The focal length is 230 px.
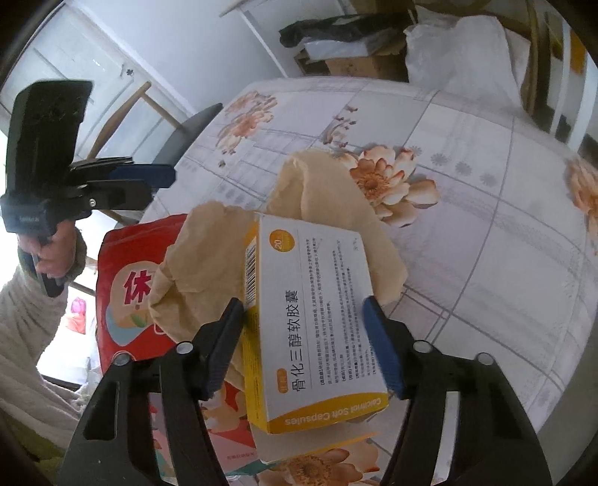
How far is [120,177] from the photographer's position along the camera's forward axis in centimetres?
10.3

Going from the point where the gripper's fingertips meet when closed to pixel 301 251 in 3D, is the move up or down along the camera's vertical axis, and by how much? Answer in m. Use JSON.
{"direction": "up", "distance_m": 0.035}

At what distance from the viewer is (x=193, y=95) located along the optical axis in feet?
3.518

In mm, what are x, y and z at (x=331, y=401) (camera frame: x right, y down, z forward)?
(10, 62, 77)

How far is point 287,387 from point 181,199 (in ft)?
1.013

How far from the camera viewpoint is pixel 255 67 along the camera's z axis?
1.071 metres

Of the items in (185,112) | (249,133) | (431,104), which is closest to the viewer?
(431,104)

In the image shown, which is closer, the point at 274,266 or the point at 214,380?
the point at 214,380

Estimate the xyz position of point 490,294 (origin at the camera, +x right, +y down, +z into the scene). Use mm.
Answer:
(106, 27, 98)

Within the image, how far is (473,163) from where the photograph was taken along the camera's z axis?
132 millimetres

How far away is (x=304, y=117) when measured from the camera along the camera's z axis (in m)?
0.248

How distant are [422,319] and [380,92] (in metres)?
0.241

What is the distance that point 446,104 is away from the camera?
163 mm

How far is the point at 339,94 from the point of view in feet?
0.789

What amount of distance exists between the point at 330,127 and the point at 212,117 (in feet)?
2.047

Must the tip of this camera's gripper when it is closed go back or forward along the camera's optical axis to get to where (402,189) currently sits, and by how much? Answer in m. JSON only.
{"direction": "forward", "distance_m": 0.022}

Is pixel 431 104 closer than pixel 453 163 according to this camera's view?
No

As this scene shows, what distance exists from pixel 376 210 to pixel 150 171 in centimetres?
15.5

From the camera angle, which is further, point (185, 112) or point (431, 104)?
point (185, 112)

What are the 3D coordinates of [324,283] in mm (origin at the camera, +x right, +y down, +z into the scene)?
(9, 16, 102)

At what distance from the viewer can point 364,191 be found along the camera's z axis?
6.52 inches

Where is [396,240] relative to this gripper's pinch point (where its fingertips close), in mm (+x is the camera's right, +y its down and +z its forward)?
(58, -41, 10)

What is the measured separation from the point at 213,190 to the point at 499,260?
29.4 cm

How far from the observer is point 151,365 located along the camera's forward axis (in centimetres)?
5.9

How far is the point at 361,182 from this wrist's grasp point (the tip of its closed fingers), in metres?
0.105

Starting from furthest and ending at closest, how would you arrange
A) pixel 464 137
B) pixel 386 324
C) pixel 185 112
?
1. pixel 185 112
2. pixel 464 137
3. pixel 386 324

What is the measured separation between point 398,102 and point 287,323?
23.5 centimetres
